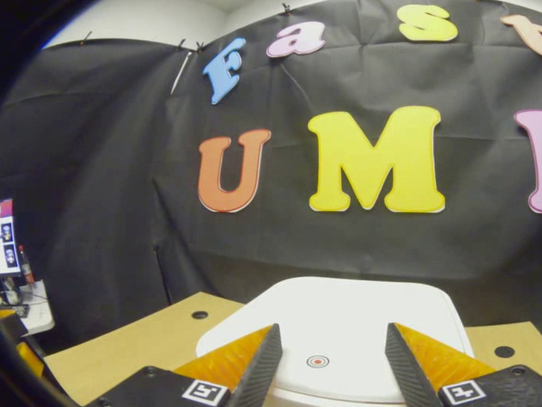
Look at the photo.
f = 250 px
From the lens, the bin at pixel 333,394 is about 8.5 centimeters away.
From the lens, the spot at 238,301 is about 81.3 centimeters away.
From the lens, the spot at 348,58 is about 60.5 centimeters away.
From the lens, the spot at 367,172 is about 57.0 centimeters away.
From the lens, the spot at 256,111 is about 78.0 centimeters away.
